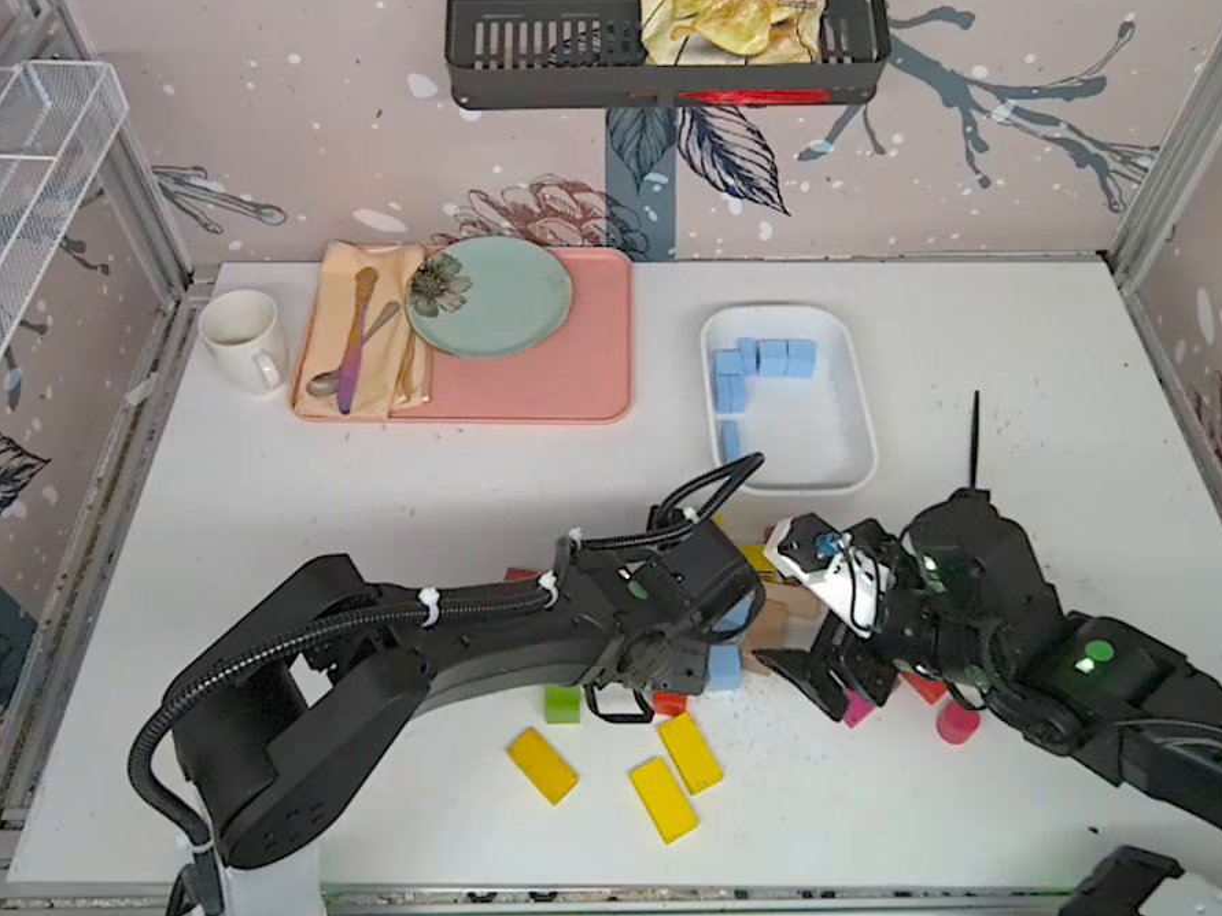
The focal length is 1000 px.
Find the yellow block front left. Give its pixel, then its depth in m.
(556, 782), 0.837 m
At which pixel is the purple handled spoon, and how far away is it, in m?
(347, 381), 1.106 m
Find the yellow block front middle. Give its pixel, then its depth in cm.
(669, 809), 82.6 cm
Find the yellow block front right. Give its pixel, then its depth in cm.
(701, 768), 84.3 cm
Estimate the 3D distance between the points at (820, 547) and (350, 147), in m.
0.737
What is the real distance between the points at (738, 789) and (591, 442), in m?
0.372
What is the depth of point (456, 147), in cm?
114.1
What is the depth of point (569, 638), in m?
0.589
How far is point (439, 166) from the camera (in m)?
1.173
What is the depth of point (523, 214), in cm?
121.7
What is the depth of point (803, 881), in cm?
79.8
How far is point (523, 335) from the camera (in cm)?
113.6
